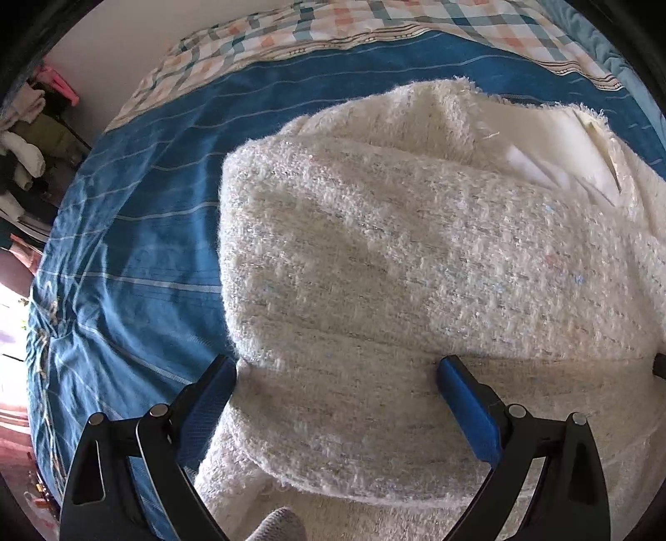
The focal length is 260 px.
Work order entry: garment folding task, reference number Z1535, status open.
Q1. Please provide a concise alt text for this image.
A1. Two black gripper jaws with blue pads are positioned over a folded cream garment on a blue striped bed cover.

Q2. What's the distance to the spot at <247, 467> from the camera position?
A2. I'd estimate 9.3 centimeters.

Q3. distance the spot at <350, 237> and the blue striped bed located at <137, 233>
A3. About 23.3 centimeters apart.

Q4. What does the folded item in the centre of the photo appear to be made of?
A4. It appears to be made of a thick, textured woven fabric.

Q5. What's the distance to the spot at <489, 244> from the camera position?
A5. Approximately 10.3 centimeters.

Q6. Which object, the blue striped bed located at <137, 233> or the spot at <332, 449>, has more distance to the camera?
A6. The blue striped bed located at <137, 233>, I'd say.

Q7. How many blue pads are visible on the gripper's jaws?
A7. Two blue pads are visible on the gripper's jaws.

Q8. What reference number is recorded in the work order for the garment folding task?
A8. Z1535

